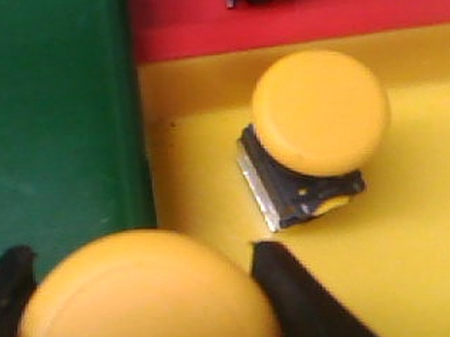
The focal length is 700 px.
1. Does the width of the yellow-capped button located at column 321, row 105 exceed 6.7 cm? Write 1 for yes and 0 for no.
0
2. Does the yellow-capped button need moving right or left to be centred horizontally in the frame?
left
